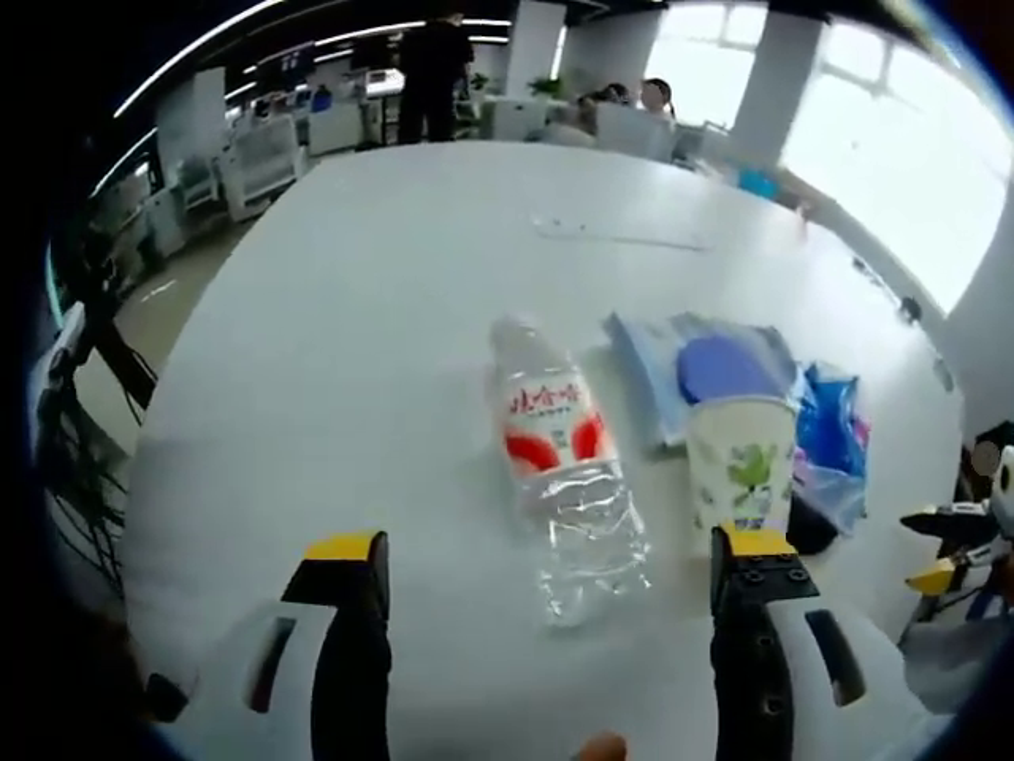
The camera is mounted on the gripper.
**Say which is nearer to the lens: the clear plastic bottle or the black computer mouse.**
The clear plastic bottle

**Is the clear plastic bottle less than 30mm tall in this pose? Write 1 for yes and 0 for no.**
0

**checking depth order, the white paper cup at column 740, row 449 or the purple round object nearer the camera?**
The white paper cup

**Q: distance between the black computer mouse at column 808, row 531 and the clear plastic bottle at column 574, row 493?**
194mm

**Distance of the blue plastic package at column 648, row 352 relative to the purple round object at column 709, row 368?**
56mm

